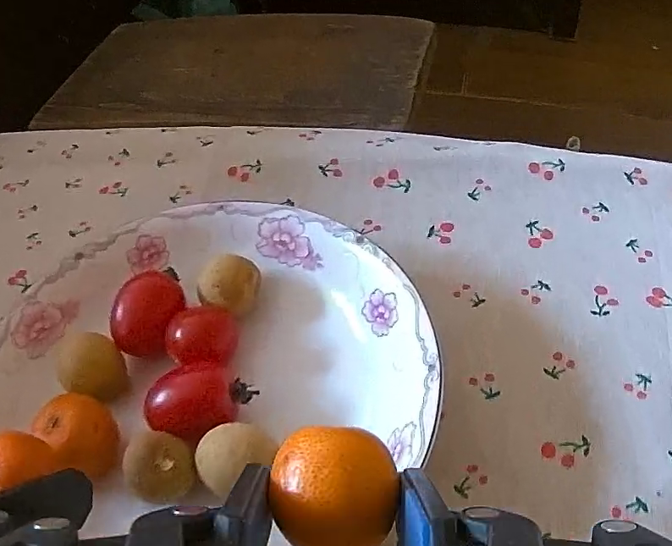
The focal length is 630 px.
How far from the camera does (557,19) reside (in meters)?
0.864

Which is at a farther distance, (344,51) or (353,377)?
(344,51)

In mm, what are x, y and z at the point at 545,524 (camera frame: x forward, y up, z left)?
(200, -86, -74)

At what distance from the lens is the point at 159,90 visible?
16.66 inches

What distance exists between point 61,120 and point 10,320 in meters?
0.221

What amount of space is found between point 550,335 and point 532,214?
0.072 meters

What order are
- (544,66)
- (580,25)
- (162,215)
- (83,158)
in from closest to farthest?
(162,215), (83,158), (544,66), (580,25)

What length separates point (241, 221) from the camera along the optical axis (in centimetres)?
27.7

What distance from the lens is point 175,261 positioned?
0.280 m

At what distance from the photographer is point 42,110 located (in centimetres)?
43.1

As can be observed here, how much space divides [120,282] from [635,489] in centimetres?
23.1

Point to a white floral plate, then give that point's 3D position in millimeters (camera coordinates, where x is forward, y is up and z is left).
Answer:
(368, 289), at (250, -7, -13)

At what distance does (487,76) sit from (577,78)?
133 mm

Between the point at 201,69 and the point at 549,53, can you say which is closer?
the point at 201,69

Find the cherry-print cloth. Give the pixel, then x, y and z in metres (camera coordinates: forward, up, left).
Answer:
(622, 340), at (0.245, -0.026, -0.120)

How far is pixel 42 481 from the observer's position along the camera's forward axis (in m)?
0.156

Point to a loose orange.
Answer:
[78, 431]

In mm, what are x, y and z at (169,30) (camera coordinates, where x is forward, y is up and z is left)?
(486, 204, 136)

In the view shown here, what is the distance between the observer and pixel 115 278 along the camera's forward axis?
0.899 feet

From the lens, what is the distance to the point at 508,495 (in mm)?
209
